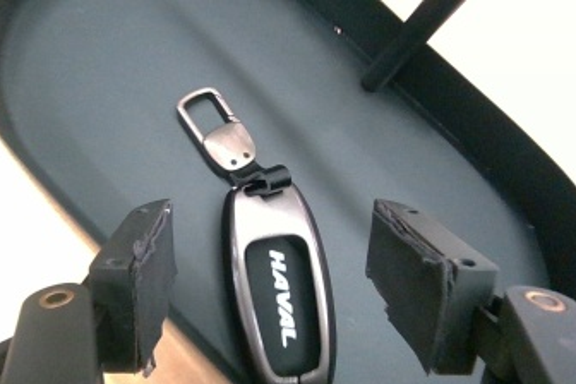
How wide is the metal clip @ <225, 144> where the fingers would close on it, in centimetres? 2.1 centimetres
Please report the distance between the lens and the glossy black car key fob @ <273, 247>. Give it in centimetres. 15.1 centimetres
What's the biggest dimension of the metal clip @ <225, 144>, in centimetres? 4.3 centimetres
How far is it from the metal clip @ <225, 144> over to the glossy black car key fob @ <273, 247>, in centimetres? 5.1 centimetres
